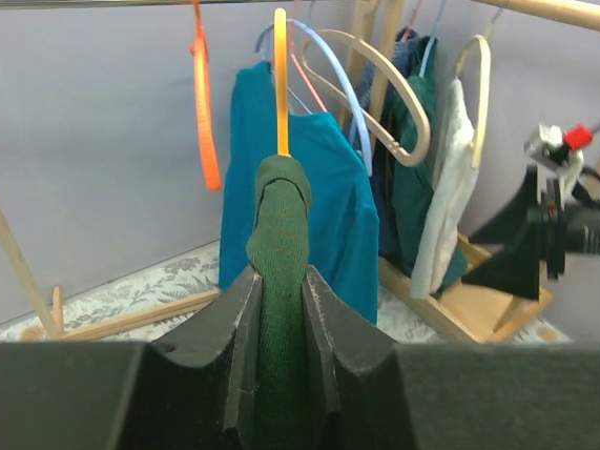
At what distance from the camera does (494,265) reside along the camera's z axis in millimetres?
449

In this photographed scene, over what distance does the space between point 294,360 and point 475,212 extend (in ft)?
3.123

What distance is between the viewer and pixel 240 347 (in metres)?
0.076

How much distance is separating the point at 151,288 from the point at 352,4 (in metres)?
0.734

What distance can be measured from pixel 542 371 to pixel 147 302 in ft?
2.841

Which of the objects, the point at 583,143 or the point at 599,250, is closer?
the point at 583,143

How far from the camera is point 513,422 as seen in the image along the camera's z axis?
0.100ft

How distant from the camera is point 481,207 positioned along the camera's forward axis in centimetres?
95.1

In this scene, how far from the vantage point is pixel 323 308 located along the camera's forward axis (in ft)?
0.322

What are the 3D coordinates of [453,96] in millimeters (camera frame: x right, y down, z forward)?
(290, -244, 785)

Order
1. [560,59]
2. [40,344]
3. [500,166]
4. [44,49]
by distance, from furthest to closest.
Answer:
[500,166] → [560,59] → [44,49] → [40,344]

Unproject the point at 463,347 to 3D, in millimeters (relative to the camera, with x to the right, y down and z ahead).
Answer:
(13, 10, 34)

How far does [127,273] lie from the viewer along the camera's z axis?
891 mm

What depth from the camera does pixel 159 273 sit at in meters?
0.881

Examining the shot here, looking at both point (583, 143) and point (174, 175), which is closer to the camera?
point (583, 143)

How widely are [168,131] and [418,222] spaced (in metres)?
0.501

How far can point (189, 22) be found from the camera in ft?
2.297

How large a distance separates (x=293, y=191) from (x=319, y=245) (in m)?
0.446

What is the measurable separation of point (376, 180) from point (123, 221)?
1.674 feet

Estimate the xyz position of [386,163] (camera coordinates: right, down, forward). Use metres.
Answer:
(0.155, -0.111, 0.747)

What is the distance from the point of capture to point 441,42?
89.1 centimetres

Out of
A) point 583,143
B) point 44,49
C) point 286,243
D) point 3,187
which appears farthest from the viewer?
point 3,187

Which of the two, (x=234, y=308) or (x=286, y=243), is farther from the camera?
(x=286, y=243)
